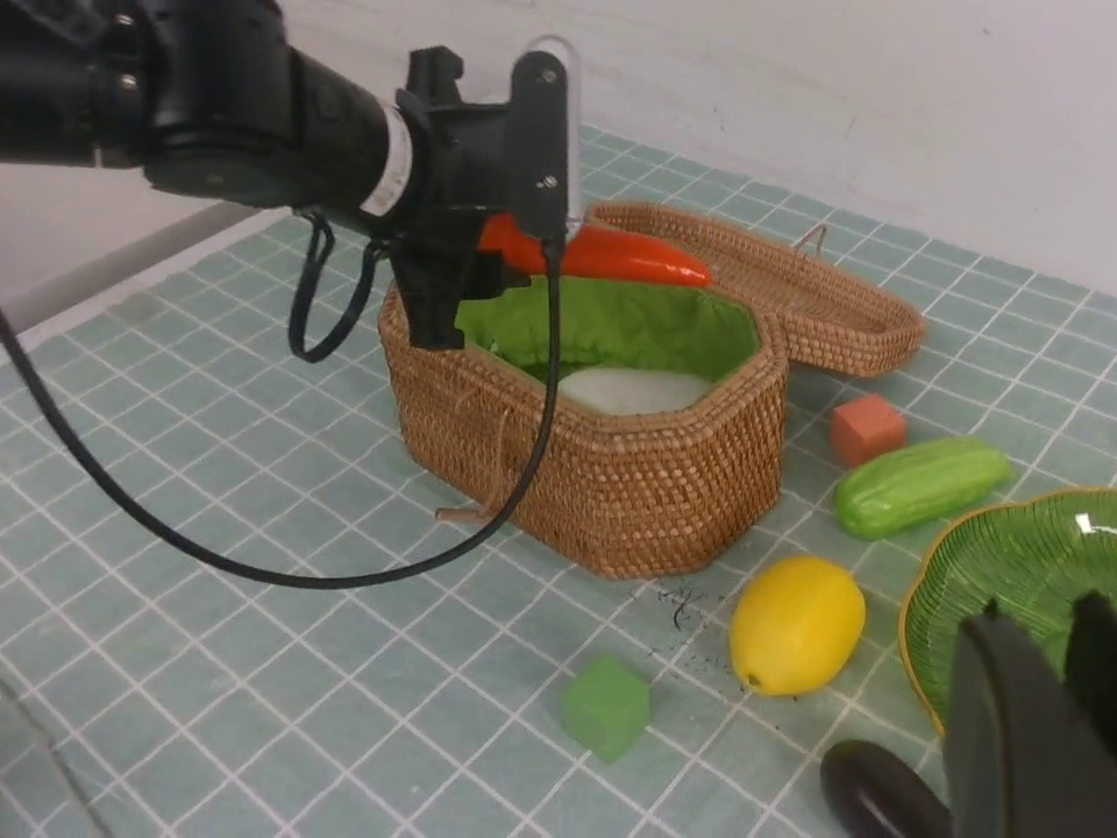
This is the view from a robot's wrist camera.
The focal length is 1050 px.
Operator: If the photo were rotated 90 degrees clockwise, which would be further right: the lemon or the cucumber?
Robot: the cucumber
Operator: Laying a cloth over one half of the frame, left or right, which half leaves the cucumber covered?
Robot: right
